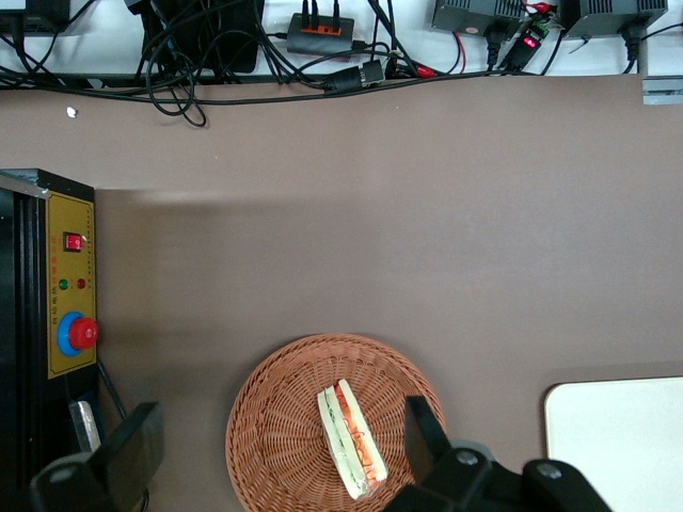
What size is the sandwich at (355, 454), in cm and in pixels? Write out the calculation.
Actual size ≈ 14.2 cm
Endpoints: (326, 390), (372, 492)
Size in pixels = √((372 - 326)² + (492 - 390)²) = 112 px
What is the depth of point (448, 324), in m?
0.60
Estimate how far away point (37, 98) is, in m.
0.62
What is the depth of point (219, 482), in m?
0.60
